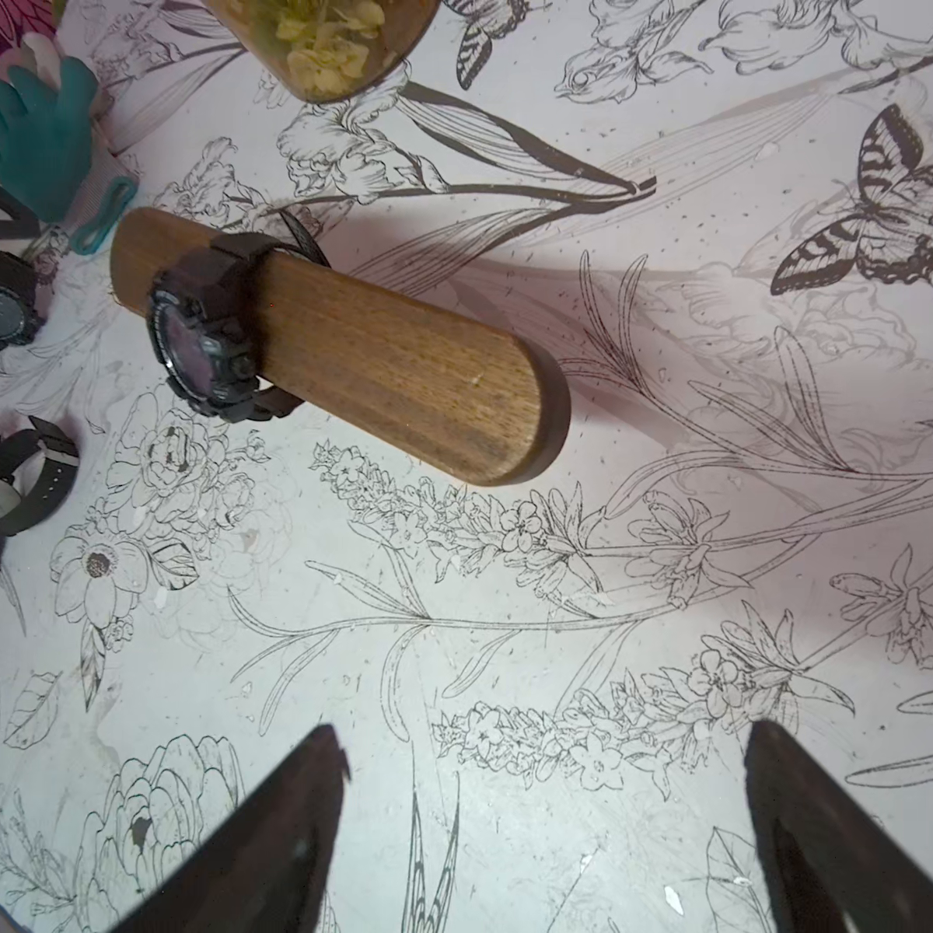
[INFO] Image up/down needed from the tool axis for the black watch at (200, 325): Up.
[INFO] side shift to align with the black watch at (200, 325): Left by 5.1 inches.
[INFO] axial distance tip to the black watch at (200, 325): 5.2 inches.
